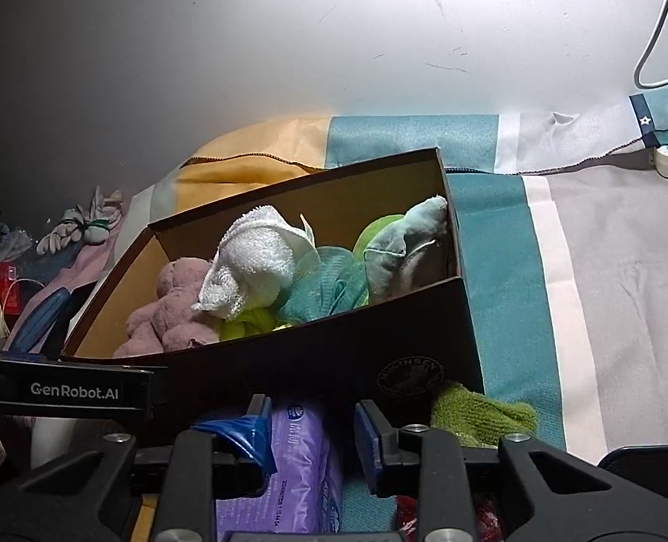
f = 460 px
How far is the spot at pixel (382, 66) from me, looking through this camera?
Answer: Roughly 590mm from the viewpoint.
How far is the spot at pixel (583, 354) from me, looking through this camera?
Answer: Roughly 299mm from the viewpoint.
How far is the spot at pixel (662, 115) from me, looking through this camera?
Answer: Roughly 437mm from the viewpoint.
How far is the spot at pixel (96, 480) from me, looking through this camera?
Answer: Roughly 67mm from the viewpoint.
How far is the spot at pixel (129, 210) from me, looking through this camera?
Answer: Roughly 631mm from the viewpoint.
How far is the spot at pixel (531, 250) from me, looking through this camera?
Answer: Roughly 410mm from the viewpoint.
